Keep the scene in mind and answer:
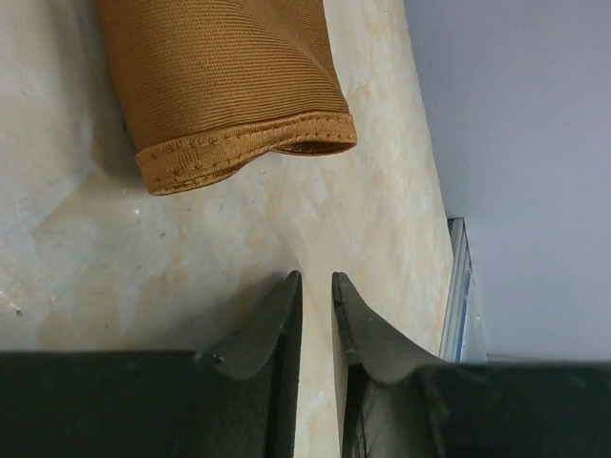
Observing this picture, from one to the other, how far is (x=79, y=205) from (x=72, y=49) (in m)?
0.031

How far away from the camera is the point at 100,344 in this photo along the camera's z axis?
0.087 metres

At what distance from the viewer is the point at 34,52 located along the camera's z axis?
77 millimetres

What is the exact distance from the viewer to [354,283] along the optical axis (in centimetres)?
20.5

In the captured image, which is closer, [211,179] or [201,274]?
[211,179]

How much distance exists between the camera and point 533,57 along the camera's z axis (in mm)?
352

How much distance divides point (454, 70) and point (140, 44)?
1.195ft

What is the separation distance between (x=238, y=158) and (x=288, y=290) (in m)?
0.050

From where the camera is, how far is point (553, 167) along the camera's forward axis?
0.412m

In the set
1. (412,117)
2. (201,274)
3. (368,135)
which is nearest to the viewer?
(201,274)

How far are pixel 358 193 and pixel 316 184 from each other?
1.80 inches

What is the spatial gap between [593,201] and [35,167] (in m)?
0.494

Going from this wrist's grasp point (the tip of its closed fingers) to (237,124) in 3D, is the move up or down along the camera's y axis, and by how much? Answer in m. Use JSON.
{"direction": "up", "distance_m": 0.041}

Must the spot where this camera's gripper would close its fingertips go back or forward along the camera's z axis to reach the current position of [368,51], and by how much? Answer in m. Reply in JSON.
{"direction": "forward", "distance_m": 0.086}

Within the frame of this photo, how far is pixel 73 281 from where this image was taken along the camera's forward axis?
0.082m

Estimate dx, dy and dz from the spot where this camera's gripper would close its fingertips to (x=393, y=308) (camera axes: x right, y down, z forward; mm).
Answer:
(51, 31, 108)

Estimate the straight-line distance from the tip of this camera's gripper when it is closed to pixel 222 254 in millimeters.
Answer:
42

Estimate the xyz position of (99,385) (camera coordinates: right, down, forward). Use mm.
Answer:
(-16, 12, 32)

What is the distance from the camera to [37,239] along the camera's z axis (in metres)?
0.077

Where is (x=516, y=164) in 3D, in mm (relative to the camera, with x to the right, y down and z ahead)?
(222, -68, 424)

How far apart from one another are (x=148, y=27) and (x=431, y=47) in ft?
1.151

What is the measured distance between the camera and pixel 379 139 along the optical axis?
24.6 centimetres

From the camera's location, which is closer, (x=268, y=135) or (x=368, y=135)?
(x=268, y=135)

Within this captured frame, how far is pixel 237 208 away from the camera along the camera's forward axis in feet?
0.418

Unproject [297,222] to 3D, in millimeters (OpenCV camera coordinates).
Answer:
(-3, -2, 158)

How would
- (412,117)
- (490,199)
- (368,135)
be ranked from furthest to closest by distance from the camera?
(490,199) → (412,117) → (368,135)

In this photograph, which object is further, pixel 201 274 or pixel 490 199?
pixel 490 199
